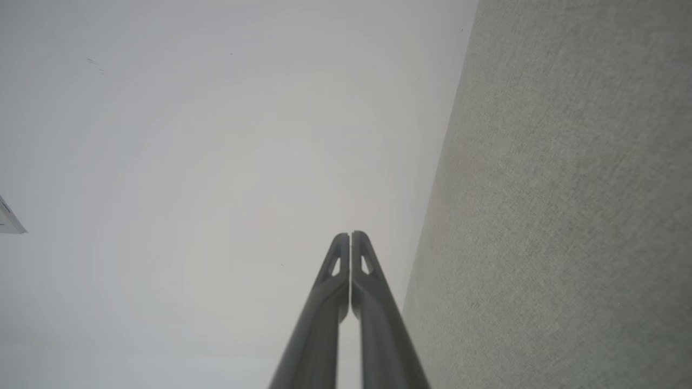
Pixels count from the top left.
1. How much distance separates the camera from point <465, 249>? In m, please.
0.288 metres.
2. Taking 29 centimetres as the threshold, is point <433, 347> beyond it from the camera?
Yes.
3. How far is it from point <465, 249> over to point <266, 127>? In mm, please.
370 millimetres.
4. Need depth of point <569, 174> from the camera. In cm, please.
15.7 centimetres.
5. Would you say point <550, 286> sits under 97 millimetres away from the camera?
No.
